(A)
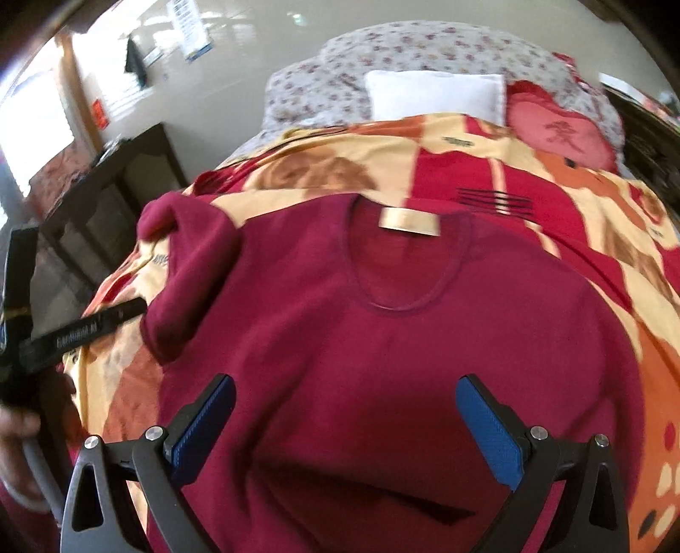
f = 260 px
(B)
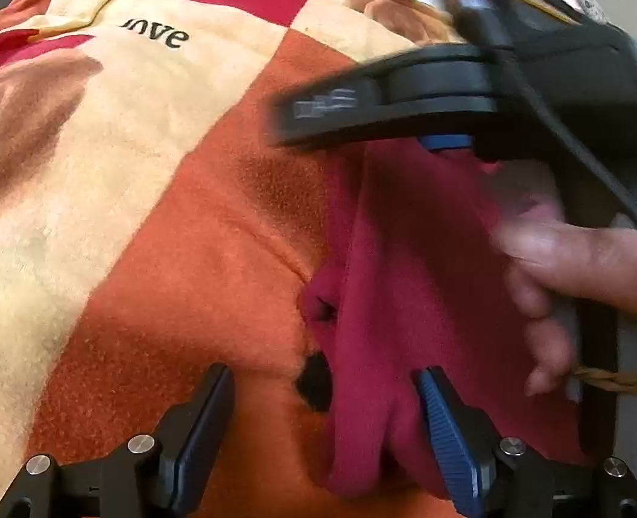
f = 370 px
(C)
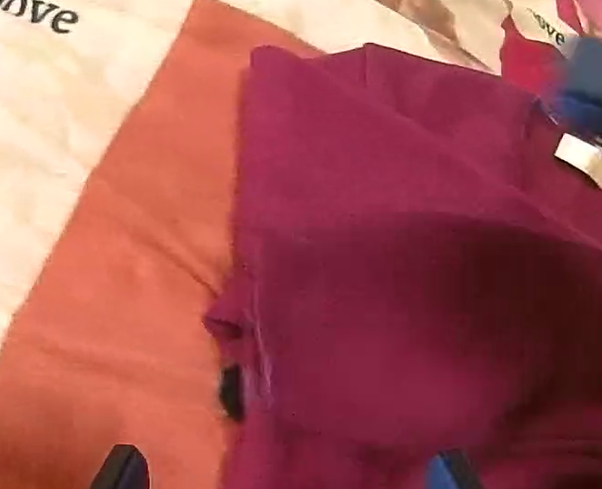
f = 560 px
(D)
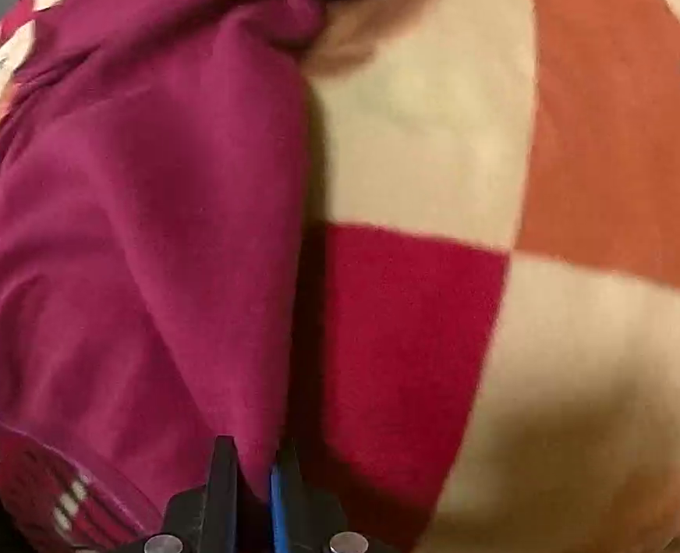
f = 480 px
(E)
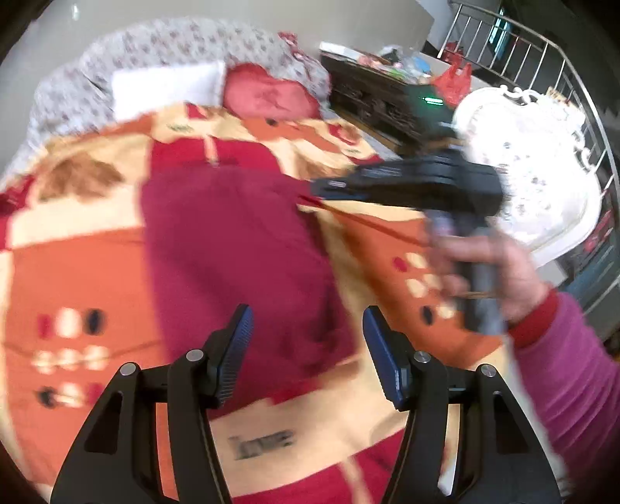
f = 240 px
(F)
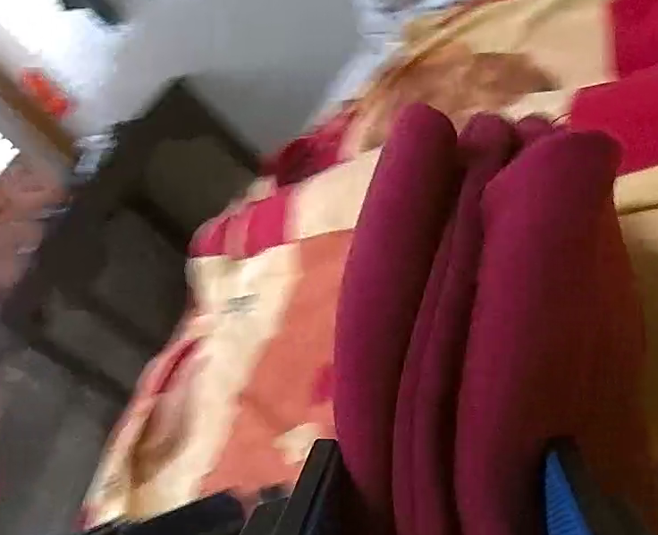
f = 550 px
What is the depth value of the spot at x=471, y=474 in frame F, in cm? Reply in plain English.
The distance from the camera to the spot at x=471, y=474 in frame F is 9.6 centimetres.
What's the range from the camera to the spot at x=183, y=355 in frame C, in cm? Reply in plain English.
The depth of the spot at x=183, y=355 in frame C is 19.9 centimetres.
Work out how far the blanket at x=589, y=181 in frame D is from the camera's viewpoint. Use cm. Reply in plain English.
Along the camera's viewing axis, the blanket at x=589, y=181 in frame D is 14.6 centimetres out.
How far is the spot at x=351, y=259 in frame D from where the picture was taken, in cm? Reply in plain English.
The range from the camera to the spot at x=351, y=259 in frame D is 15.7 centimetres.
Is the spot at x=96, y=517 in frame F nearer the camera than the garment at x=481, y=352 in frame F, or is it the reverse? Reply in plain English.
In the comparison between the spot at x=96, y=517 in frame F and the garment at x=481, y=352 in frame F, the closer to the camera is the garment at x=481, y=352 in frame F.
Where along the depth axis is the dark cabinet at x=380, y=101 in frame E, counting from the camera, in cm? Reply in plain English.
The distance between the lens and the dark cabinet at x=380, y=101 in frame E is 96.8 centimetres.
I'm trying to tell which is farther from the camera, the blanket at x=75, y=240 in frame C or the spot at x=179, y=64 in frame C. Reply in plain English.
Ranking the blanket at x=75, y=240 in frame C and the spot at x=179, y=64 in frame C by depth, the farther comes out as the spot at x=179, y=64 in frame C.
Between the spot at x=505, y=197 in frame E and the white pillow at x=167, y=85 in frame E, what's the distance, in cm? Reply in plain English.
Straight-line distance, the spot at x=505, y=197 in frame E to the white pillow at x=167, y=85 in frame E: 87.8 centimetres.
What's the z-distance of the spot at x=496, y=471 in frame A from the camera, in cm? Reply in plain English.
The spot at x=496, y=471 in frame A has a depth from the camera of 6.5 centimetres.
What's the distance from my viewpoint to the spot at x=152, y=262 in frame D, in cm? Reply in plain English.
The spot at x=152, y=262 in frame D has a depth from the camera of 16.1 centimetres.
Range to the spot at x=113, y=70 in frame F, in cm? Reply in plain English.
The depth of the spot at x=113, y=70 in frame F is 191.2 centimetres.
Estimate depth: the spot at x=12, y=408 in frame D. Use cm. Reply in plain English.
From where the picture was taken, the spot at x=12, y=408 in frame D is about 18.5 centimetres away.
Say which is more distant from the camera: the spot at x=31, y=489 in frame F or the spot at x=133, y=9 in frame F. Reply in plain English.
Of the spot at x=31, y=489 in frame F and the spot at x=133, y=9 in frame F, the one sitting further away is the spot at x=31, y=489 in frame F.
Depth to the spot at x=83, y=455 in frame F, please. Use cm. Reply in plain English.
The spot at x=83, y=455 in frame F is at a depth of 220.6 centimetres.
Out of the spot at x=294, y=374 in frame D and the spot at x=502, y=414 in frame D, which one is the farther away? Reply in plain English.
Comparing the spot at x=294, y=374 in frame D with the spot at x=502, y=414 in frame D, the object at greater depth is the spot at x=294, y=374 in frame D.
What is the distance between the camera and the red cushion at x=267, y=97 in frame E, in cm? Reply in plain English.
The estimated depth of the red cushion at x=267, y=97 in frame E from the camera is 73.9 centimetres.
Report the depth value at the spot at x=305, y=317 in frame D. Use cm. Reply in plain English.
The spot at x=305, y=317 in frame D is at a depth of 15.5 centimetres.
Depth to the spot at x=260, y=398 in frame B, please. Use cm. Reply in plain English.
The scene depth at the spot at x=260, y=398 in frame B is 12.2 centimetres.
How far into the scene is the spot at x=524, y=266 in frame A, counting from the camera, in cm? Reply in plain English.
In camera coordinates, the spot at x=524, y=266 in frame A has a depth of 16.6 centimetres.
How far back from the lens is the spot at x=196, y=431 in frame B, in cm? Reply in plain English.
Relative to the camera, the spot at x=196, y=431 in frame B sits at a depth of 8.0 centimetres.
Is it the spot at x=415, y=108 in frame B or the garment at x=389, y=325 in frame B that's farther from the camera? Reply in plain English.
Depth comparison of the spot at x=415, y=108 in frame B and the garment at x=389, y=325 in frame B: the farther is the garment at x=389, y=325 in frame B.
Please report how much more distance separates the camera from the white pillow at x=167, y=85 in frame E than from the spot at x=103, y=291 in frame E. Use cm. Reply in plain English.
Relative to the spot at x=103, y=291 in frame E, the white pillow at x=167, y=85 in frame E is further back by 33.2 centimetres.
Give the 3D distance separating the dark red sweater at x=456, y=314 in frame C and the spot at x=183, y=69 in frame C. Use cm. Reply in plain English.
As the crow flies, the dark red sweater at x=456, y=314 in frame C to the spot at x=183, y=69 in frame C is 17.9 centimetres.
